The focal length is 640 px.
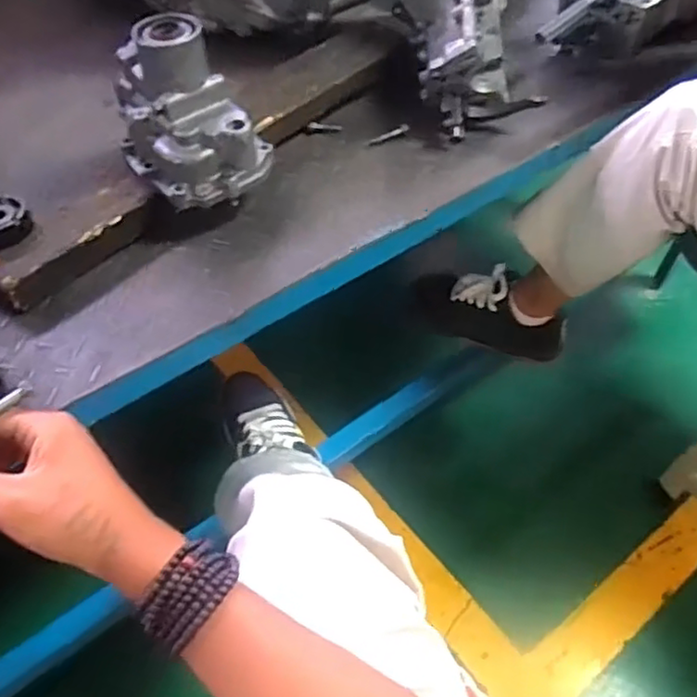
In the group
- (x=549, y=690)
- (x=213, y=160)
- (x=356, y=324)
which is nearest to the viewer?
(x=213, y=160)

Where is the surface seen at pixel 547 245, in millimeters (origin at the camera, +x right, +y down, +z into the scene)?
(286, -149, 923)

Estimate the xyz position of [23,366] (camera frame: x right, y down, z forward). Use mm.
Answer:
(-304, 17, 595)

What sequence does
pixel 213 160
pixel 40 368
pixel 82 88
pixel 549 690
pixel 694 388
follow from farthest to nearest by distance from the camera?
pixel 694 388 > pixel 549 690 > pixel 82 88 > pixel 213 160 > pixel 40 368

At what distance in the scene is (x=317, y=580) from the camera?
17.95 inches

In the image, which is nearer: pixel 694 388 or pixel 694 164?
pixel 694 164

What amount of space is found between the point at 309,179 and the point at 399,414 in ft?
1.627

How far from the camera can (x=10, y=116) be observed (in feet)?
2.772

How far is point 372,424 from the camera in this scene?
3.592ft

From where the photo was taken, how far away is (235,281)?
68.0cm

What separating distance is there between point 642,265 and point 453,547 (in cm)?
83.5

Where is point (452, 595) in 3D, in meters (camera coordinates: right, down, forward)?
(0.181, 0.429, 1.132)

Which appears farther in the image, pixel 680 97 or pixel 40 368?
pixel 680 97

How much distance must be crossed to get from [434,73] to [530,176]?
0.183 metres

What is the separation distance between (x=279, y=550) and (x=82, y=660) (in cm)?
72.5

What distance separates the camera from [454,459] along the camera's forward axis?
122.3cm

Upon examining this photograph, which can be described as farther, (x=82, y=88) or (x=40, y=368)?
(x=82, y=88)

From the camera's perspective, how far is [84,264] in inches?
25.73

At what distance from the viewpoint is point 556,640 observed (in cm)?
110.5

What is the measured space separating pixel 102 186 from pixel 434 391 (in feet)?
2.171

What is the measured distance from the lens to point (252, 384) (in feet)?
3.323

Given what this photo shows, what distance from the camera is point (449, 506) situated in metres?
1.219

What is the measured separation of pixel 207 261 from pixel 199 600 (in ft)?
1.323
